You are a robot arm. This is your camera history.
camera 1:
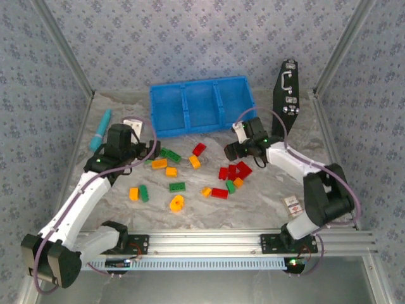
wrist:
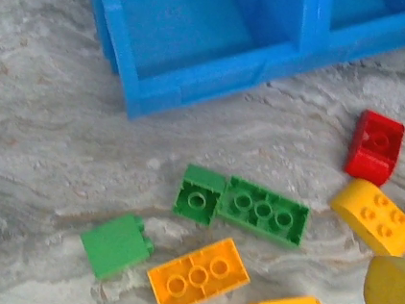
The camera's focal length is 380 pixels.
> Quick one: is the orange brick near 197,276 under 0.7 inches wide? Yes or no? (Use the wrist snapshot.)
No.
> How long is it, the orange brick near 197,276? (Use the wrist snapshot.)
Around 2.5 inches.
